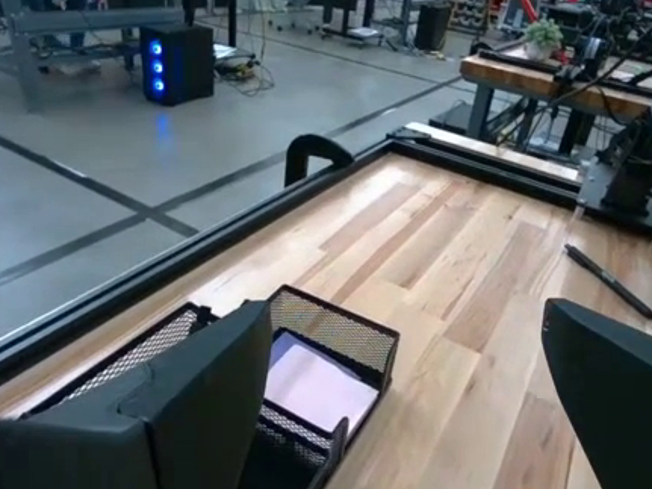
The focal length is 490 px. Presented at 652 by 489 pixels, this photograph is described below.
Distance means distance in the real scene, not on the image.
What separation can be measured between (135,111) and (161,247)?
173.3cm

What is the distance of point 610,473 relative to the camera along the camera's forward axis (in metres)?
0.080

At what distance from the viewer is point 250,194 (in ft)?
8.356

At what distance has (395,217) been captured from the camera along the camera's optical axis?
633 millimetres

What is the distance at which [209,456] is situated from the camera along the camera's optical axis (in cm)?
7.6

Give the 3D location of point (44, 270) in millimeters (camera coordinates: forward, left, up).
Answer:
(1898, 1032, -94)

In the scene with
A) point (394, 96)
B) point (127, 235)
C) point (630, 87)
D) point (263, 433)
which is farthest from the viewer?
point (394, 96)

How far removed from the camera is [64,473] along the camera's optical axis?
0.046 m

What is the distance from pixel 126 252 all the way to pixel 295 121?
185.7 cm

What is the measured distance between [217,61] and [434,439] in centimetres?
435.2

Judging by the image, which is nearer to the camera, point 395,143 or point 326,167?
point 326,167

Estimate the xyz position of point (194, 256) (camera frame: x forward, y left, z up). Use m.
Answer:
(0.501, 0.129, -0.012)

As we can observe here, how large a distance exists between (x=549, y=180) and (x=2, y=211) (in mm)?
2274

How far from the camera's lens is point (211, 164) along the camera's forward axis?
2817 millimetres

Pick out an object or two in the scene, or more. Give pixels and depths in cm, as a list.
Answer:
- organizer [286, 365]: 37.7 cm

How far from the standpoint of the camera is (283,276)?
0.503m

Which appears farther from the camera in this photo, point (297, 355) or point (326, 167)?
point (326, 167)

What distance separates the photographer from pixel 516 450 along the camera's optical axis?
345 millimetres
